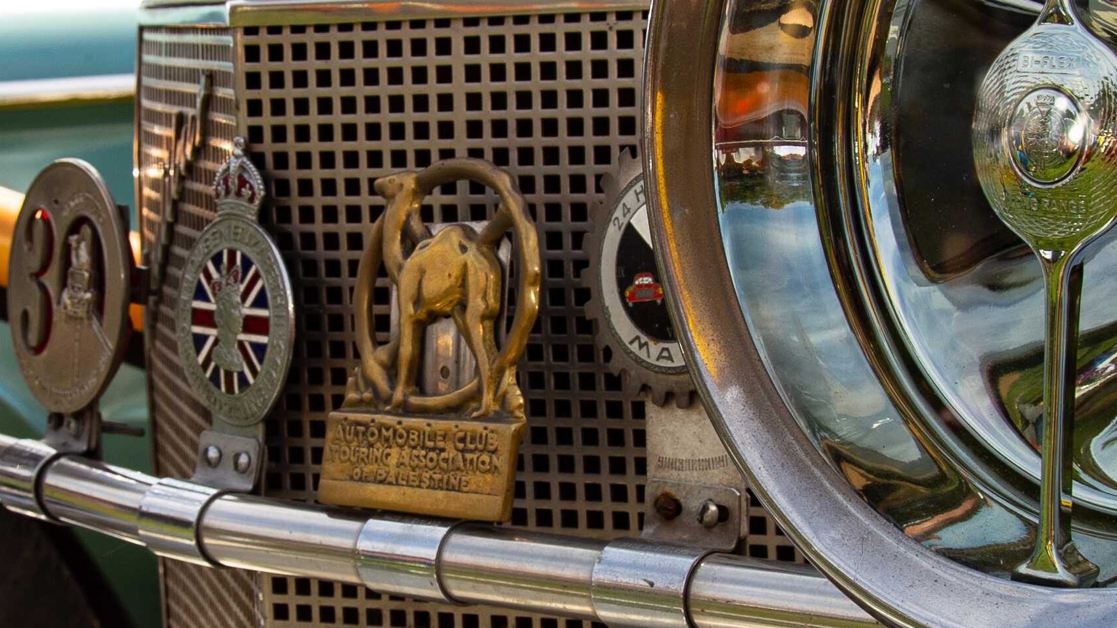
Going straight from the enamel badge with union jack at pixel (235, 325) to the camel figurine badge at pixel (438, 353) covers 9.6 centimeters.
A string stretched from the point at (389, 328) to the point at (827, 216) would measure 21.6 centimeters.
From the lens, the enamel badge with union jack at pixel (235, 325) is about 122.5 centimeters away.
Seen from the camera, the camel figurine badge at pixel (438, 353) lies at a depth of 115.9 centimeters.
